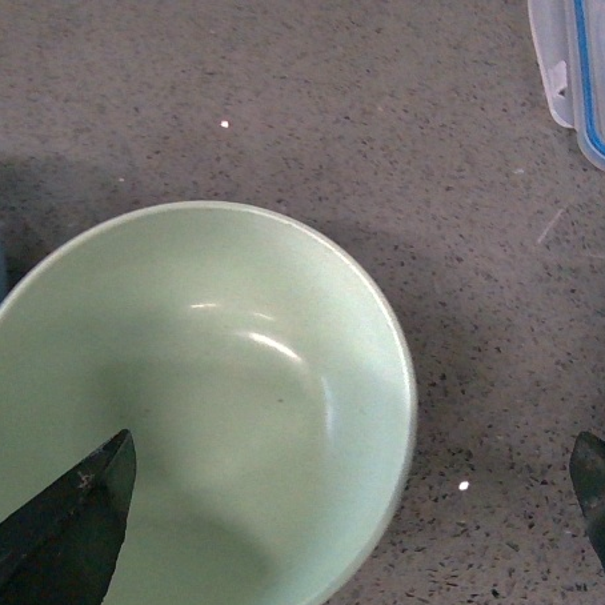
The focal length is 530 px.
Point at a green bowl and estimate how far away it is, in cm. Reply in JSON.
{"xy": [212, 329], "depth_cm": 20.7}
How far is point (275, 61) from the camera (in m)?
0.281
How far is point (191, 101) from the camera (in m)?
0.272
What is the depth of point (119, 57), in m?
0.286
